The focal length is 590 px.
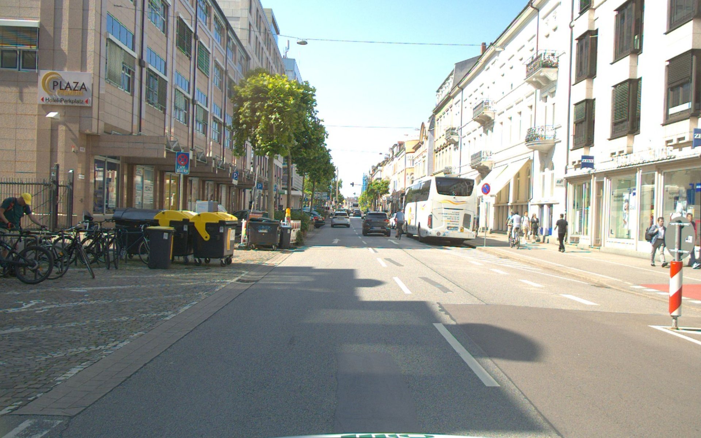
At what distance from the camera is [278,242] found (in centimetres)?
2355

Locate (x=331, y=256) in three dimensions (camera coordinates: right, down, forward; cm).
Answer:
(-86, 136, 2048)

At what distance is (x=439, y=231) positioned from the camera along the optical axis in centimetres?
3041

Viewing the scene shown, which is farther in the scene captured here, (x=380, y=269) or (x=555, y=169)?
(x=555, y=169)

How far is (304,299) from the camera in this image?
10.4 m

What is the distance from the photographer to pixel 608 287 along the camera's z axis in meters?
14.1

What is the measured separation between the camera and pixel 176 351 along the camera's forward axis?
20.6 ft

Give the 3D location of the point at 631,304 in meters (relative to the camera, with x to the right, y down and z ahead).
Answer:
(5.08, 1.58, 10.89)

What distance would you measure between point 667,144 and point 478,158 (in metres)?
27.1

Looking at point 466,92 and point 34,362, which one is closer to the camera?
point 34,362

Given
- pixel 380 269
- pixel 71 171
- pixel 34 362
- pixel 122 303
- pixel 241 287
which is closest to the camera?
pixel 34 362

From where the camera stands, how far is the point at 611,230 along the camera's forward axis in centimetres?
2723

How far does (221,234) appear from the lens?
1645 centimetres

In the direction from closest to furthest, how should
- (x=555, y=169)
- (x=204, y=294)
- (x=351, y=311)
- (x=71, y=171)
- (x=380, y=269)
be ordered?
(x=351, y=311) < (x=204, y=294) < (x=380, y=269) < (x=71, y=171) < (x=555, y=169)

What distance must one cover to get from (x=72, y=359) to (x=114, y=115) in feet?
79.5

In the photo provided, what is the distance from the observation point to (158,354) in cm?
628

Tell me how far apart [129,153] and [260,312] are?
65.5 ft

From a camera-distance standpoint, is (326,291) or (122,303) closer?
(122,303)

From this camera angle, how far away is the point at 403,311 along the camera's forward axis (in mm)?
9153

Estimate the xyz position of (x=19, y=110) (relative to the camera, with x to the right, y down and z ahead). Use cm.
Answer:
(-1457, -433, 2547)

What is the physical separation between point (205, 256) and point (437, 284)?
7206 mm

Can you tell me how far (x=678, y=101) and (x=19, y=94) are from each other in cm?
2672

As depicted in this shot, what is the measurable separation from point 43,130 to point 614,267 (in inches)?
919
